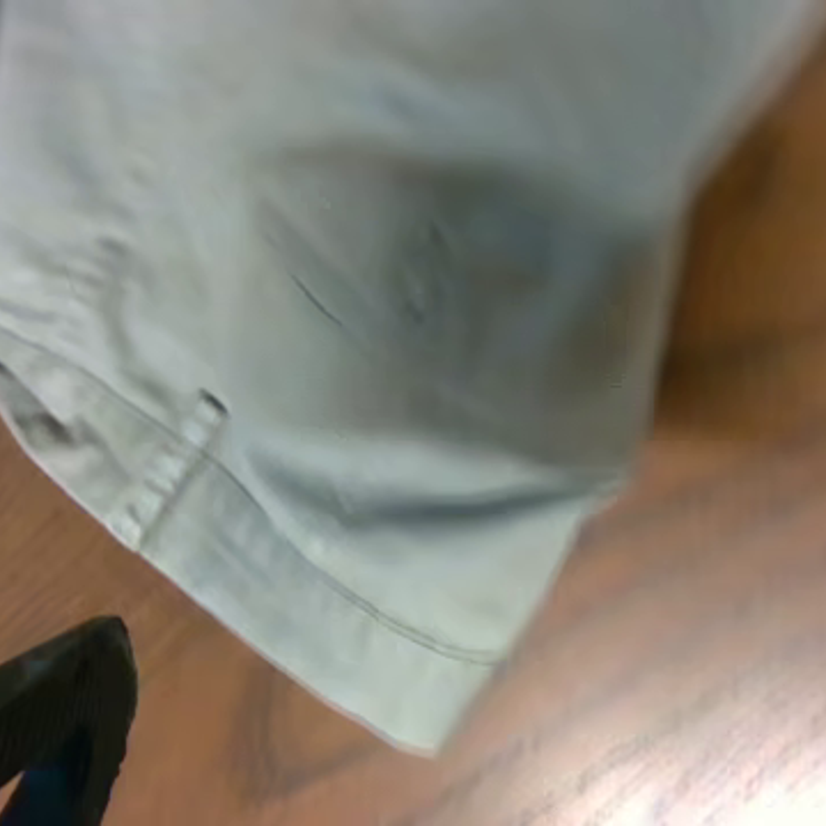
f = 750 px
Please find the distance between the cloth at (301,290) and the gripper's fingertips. 13.1 centimeters
